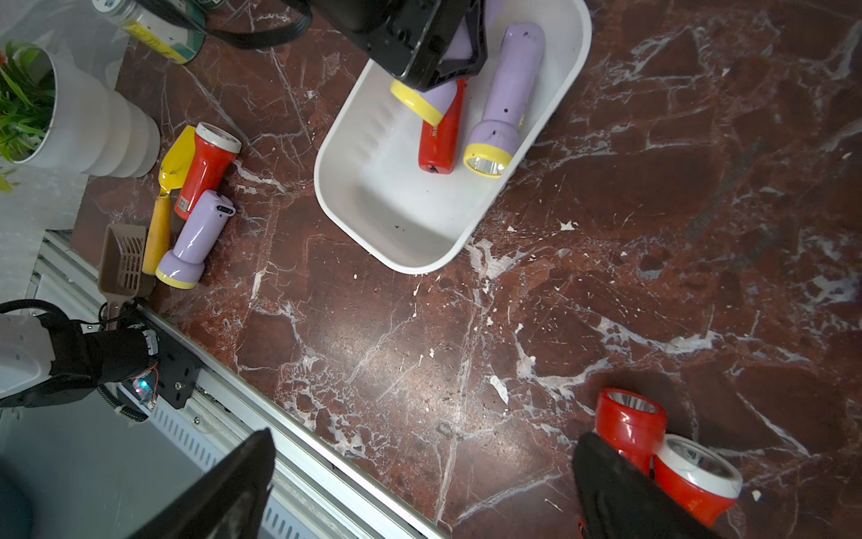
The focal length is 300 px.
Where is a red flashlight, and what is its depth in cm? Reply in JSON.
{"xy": [630, 418], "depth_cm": 22.9}
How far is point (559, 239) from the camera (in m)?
0.286
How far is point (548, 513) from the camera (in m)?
0.281
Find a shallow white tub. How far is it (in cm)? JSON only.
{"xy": [411, 214], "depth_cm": 32.8}
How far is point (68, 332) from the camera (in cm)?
34.5
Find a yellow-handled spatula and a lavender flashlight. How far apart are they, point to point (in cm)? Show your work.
Yellow-handled spatula: pixel (181, 154), depth ≈ 40.8 cm
Lavender flashlight: pixel (495, 141), depth ≈ 25.9 cm
Offset across the image ≈ 38.8 cm
Depth offset = 40.8 - 25.9 = 14.9 cm
Straight-line distance = √(offset across the image² + depth offset²) = √(38.8² + 14.9²) = 41.6 cm
